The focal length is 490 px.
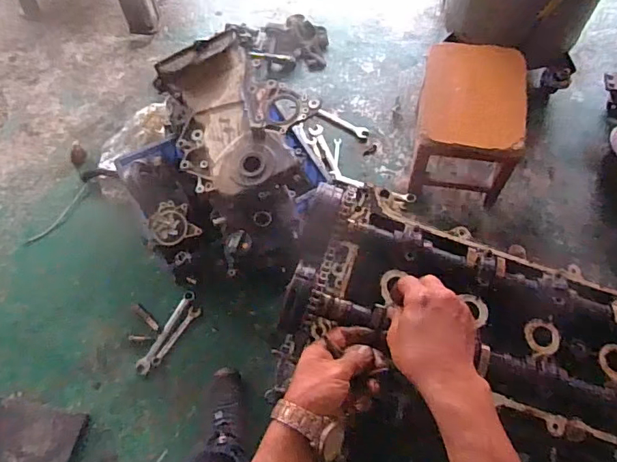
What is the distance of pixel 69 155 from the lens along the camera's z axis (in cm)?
130.7

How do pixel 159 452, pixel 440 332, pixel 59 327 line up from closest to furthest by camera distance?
pixel 440 332 < pixel 159 452 < pixel 59 327

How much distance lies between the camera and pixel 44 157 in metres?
1.302

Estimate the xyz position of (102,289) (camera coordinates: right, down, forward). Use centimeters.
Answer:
(-48.0, 13.7, 113.2)

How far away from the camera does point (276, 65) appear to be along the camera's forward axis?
143.0cm

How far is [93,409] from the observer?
1.019m

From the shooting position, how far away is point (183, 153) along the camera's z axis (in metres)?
1.069

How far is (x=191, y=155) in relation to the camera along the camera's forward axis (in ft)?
3.481

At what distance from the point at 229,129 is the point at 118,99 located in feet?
1.574

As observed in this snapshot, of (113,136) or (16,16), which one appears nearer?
(113,136)

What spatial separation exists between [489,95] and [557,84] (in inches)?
12.53

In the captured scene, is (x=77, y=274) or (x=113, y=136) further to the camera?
(x=113, y=136)

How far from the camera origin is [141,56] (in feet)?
4.499

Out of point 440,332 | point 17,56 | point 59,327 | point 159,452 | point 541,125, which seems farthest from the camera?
point 17,56

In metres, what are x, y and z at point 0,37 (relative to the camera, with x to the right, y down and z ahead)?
(-0.928, -0.583, 1.465)

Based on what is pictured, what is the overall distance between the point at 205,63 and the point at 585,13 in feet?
3.015

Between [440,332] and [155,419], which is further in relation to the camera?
[155,419]

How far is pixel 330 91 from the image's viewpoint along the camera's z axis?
4.485 feet

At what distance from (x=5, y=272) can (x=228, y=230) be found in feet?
1.852

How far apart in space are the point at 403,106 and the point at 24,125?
1.051 meters

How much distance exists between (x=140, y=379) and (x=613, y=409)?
86.8 cm

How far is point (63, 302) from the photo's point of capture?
3.678 ft

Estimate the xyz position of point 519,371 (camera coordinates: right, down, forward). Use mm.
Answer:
(232, 154, 534)
